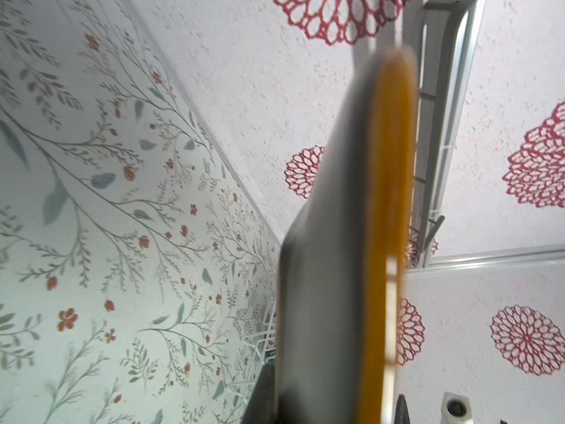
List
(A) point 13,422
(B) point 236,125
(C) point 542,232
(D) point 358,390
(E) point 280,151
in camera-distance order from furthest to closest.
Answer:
(C) point 542,232, (E) point 280,151, (B) point 236,125, (A) point 13,422, (D) point 358,390

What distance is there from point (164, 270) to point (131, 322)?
0.227 ft

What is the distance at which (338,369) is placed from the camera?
2.48 inches

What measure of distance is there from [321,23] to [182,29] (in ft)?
0.663

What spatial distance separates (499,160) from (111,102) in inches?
26.81

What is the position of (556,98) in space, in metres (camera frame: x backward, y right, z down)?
(-0.449, 0.464, -0.179)

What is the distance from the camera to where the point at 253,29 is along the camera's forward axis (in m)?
0.415

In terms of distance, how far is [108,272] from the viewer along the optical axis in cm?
28.3

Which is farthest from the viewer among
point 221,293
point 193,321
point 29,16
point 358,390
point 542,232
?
point 542,232

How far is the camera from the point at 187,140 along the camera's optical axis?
44.2 cm

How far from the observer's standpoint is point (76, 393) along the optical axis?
0.783 ft

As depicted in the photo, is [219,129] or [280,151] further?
[280,151]

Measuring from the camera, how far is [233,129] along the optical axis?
55.7cm

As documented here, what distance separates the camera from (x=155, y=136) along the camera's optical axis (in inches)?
14.86

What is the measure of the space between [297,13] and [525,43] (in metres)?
0.335

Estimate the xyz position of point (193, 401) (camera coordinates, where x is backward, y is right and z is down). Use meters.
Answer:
(-0.368, -0.116, 0.233)

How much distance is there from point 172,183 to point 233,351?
0.282 m

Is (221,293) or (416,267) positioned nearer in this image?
(221,293)

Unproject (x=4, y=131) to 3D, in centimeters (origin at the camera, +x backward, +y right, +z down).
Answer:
(-22.2, -20.6, -5.6)

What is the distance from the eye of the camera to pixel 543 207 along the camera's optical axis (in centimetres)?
65.8

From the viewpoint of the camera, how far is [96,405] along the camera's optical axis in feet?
0.824

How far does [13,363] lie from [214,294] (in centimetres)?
26.1

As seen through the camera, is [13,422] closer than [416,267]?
Yes
